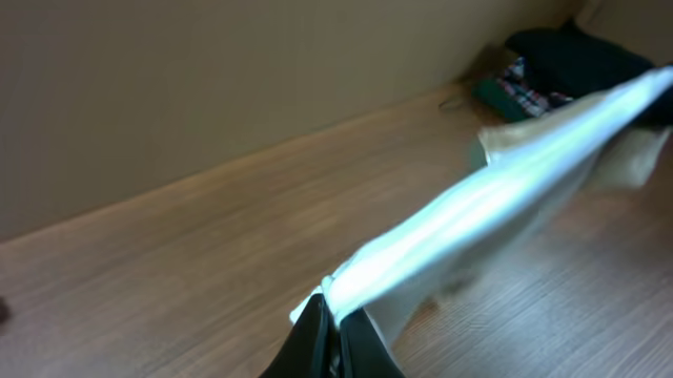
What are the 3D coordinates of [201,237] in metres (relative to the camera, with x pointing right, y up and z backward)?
(-0.179, -0.063, -0.448)

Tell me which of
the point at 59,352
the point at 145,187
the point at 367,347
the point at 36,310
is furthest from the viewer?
the point at 145,187

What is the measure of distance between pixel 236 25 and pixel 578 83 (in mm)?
537

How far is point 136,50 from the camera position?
34.0cm

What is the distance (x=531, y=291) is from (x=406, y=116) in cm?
35.8

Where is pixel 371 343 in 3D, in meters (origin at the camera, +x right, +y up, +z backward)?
(0.007, -0.030, -0.066)

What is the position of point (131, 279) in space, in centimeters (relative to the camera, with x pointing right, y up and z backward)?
(-24.6, -10.8, -40.6)

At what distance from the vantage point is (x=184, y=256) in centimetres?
43.1

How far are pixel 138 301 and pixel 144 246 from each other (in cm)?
7.4

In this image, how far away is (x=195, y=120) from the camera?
17.37 inches

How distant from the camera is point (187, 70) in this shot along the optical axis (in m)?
0.39

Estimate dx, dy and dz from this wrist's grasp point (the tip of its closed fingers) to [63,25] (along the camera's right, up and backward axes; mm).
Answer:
(-237, 177, -198)

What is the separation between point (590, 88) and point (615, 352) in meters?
0.39

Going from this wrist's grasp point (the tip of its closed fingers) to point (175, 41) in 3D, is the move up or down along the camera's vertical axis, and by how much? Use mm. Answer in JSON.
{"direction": "up", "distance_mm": 189}

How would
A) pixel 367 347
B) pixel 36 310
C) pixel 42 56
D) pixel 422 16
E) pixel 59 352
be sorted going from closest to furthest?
pixel 367 347, pixel 42 56, pixel 59 352, pixel 36 310, pixel 422 16

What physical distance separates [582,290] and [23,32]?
0.66 meters

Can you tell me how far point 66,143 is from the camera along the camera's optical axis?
1.222ft

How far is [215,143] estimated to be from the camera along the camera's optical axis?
490 mm

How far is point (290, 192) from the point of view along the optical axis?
0.51m

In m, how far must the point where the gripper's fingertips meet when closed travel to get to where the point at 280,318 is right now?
0.33

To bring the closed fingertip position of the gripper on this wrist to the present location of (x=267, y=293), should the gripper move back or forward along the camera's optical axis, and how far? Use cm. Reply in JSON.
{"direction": "forward", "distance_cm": 31.3}

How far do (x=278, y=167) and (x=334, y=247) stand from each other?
16.3cm

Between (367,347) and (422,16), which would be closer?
(367,347)

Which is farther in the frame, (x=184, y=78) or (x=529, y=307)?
(x=529, y=307)

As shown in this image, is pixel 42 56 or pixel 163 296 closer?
pixel 42 56

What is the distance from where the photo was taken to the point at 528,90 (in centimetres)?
62.4

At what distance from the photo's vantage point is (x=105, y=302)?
1.270 feet
